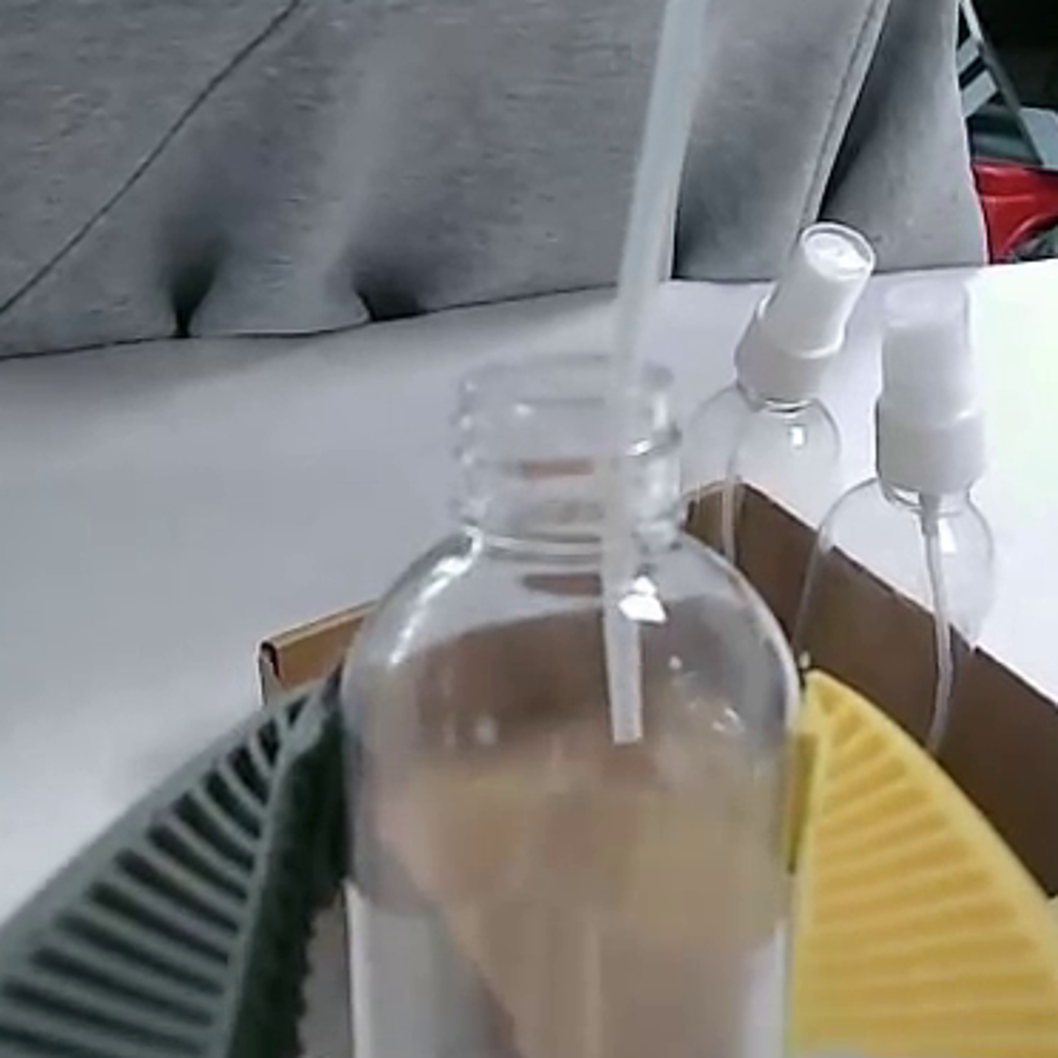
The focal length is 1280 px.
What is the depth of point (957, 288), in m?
0.585
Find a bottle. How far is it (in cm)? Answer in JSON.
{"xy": [573, 891], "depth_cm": 11.2}
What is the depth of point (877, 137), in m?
0.527
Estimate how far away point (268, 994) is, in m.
0.092
